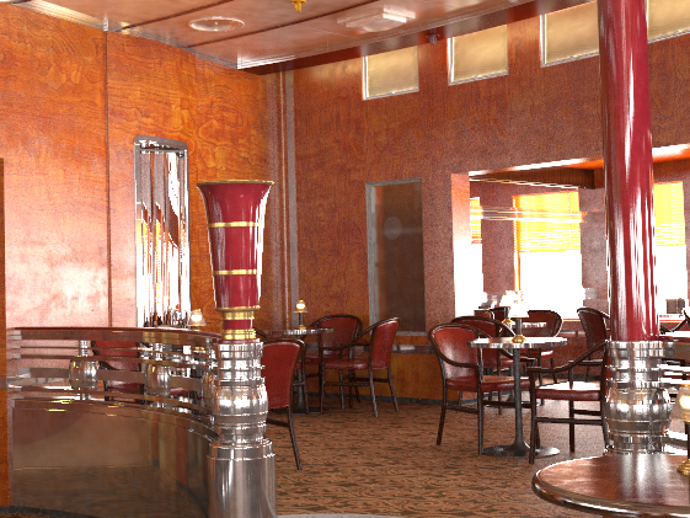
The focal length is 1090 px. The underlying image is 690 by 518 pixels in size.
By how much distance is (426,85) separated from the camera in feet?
32.5

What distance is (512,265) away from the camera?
1064 cm

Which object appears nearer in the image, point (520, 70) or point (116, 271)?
point (116, 271)

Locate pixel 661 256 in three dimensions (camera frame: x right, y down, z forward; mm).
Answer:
(3264, -29, 11401)

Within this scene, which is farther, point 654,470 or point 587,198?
point 587,198

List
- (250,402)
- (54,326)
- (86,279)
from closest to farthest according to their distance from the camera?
1. (250,402)
2. (54,326)
3. (86,279)

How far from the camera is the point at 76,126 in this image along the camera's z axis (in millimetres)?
8206

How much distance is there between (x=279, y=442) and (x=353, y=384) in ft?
4.97

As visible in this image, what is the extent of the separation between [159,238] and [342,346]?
1804mm

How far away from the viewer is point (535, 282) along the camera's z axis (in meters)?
10.9

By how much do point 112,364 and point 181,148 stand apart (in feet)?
7.70

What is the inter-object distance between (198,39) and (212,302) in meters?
2.32

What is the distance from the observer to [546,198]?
11.1 meters

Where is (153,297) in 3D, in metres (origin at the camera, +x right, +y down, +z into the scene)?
(-1.62, 0.32, 9.17)

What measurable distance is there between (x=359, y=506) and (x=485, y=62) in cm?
506

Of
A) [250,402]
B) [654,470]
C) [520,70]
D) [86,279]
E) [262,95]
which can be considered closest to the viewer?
[654,470]

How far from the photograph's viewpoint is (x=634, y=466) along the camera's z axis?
130 inches

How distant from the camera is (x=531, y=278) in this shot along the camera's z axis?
10882 millimetres

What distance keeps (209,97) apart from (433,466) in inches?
179

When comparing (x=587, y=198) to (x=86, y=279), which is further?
(x=587, y=198)

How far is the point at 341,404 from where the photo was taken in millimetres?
9650

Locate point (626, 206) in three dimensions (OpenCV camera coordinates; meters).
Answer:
(1.19, -0.23, 4.67)

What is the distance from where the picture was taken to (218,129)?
9925 mm
